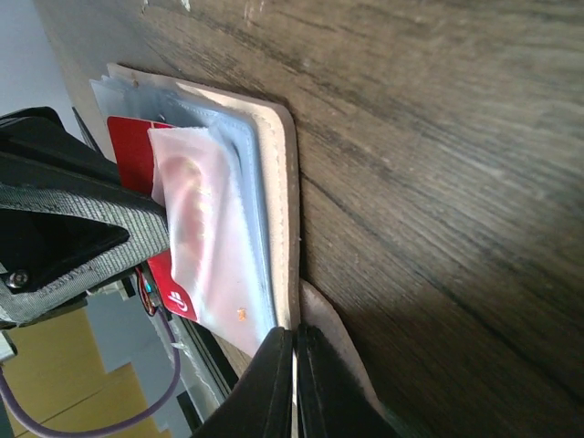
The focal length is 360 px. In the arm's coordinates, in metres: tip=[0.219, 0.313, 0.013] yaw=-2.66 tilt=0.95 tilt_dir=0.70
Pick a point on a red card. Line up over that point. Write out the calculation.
Red card: at (128, 146)
Going straight down, the gripper lands at: (312, 337)
Error right in the picture ≈ -0.067 m
Error up in the picture ≈ 0.038 m
Picture right, in the arm's axes = (cos(yaw), sin(yaw)) = (cos(-2.66), sin(-2.66)) = (-0.886, -0.463)
Picture up, in the arm's axes = (-sin(yaw), cos(yaw)) = (0.463, -0.886)
Move = error right * picture right + error up * picture up = -0.067 * (-0.886, -0.463) + 0.038 * (0.463, -0.886) = (0.077, -0.003) m
New position = tip + move = (0.219, 0.313) + (0.077, -0.003) = (0.296, 0.310) m
Length of the move = sqrt(0.077^2 + (-0.003)^2) = 0.077 m
Already lined up (within 0.02 m)? 0.077 >= 0.02, so no
